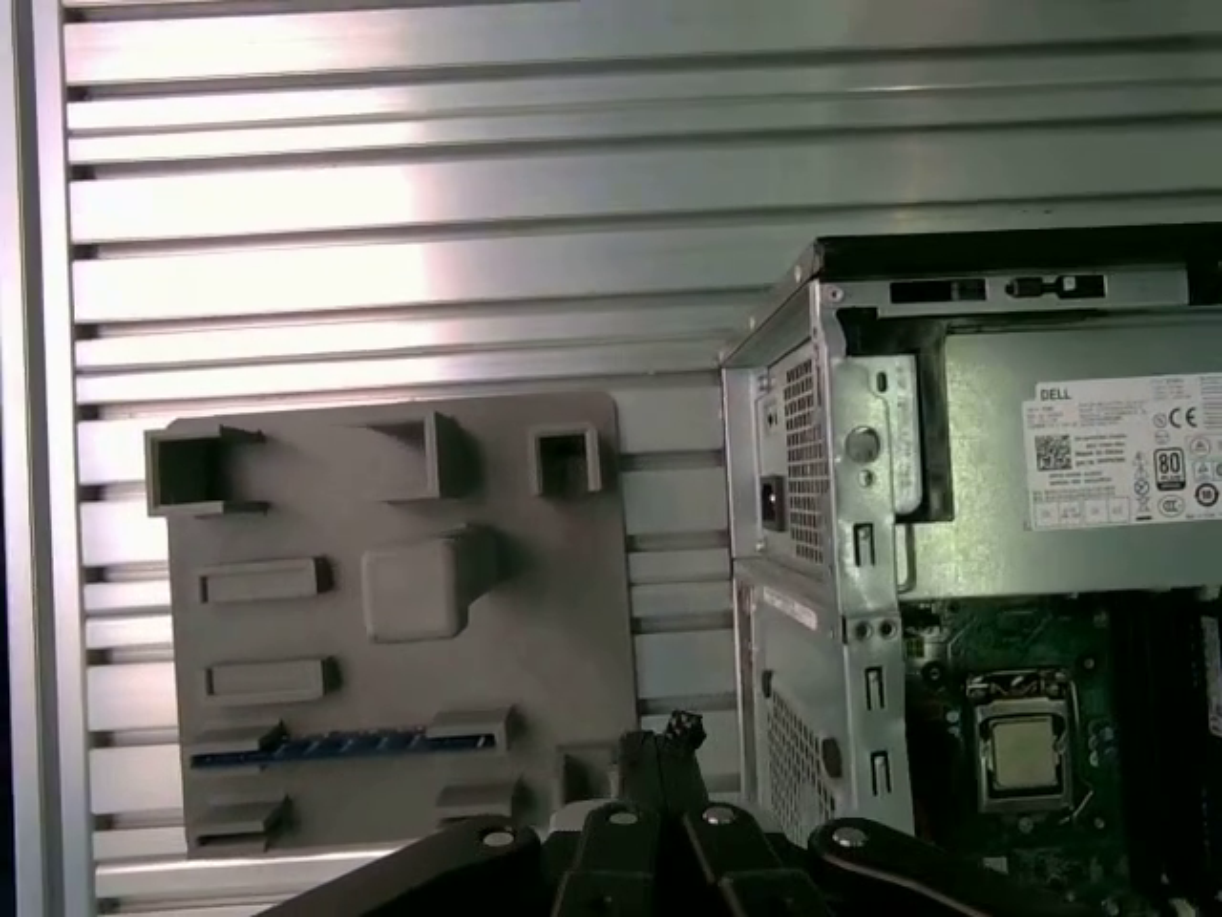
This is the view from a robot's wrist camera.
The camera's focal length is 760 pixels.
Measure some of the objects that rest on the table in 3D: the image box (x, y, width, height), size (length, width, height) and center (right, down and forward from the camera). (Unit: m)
- gray plastic tray: [147, 394, 489, 462], [0.215, 0.203, 0.146], [-0.099, 0.074, 0.293] m

